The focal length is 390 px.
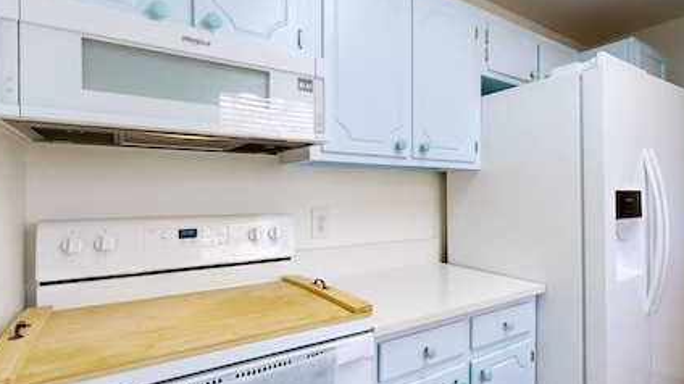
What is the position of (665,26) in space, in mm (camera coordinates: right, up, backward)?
(2258, 1153, -2421)

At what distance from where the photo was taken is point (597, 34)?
268cm

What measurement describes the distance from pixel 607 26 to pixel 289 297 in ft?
9.35

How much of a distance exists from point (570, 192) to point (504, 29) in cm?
90

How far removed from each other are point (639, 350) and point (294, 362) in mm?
1433

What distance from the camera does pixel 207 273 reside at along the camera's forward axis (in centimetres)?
138

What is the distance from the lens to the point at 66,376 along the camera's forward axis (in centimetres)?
78

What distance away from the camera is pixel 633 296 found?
142 centimetres

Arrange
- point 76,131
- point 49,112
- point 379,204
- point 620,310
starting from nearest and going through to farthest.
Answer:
1. point 49,112
2. point 76,131
3. point 620,310
4. point 379,204

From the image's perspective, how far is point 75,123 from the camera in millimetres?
984

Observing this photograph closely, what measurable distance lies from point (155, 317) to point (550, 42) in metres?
2.19

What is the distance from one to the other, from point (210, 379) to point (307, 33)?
1.07 metres

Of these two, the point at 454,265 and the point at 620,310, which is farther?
the point at 454,265

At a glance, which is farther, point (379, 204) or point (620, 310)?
point (379, 204)

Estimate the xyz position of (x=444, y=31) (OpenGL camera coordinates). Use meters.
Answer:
(0.46, 0.70, -1.65)

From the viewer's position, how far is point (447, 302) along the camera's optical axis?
1.30m

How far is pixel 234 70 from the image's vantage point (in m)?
1.12

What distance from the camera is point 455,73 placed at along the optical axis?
66.8 inches

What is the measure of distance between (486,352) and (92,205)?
1428mm

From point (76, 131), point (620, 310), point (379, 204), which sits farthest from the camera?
point (379, 204)

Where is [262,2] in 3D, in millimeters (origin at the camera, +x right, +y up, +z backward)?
(-239, 600, -1270)

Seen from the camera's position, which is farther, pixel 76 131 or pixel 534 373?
pixel 534 373

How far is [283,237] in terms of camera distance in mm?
1507
